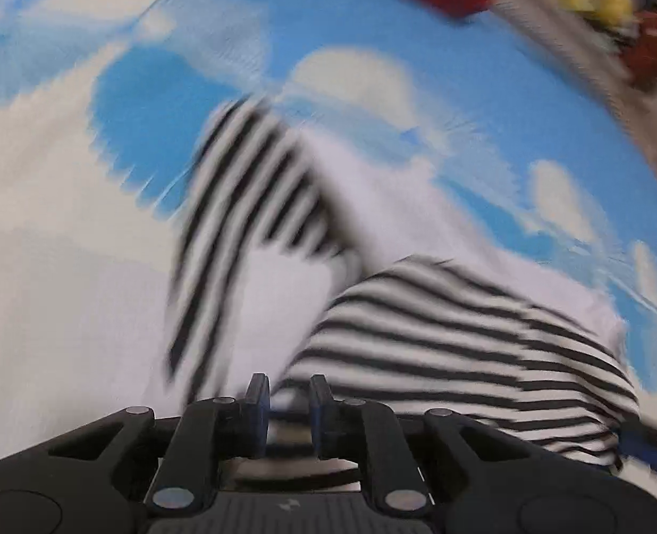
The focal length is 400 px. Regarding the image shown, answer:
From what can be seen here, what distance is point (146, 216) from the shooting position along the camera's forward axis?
216 millimetres

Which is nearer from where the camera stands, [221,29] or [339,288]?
[339,288]

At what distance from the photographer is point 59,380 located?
0.519 feet

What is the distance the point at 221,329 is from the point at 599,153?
2.718ft

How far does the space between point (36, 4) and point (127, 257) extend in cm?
32.6

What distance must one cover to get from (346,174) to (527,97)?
535 millimetres

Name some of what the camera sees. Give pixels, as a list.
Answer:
- black-and-white striped garment (452, 335)

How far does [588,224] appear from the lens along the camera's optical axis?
18.91 inches

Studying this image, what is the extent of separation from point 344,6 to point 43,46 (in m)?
0.380

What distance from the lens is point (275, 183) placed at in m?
0.235

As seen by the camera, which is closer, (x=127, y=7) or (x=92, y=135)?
(x=92, y=135)

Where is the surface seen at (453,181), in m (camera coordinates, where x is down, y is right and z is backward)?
(-0.083, 0.121, -0.365)

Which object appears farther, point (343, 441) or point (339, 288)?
point (339, 288)

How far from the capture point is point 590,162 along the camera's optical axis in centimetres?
60.2

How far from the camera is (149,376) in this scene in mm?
176

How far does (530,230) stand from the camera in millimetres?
394

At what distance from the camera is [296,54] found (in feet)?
1.161

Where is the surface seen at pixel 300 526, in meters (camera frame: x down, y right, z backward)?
(0.040, -0.004, -0.051)
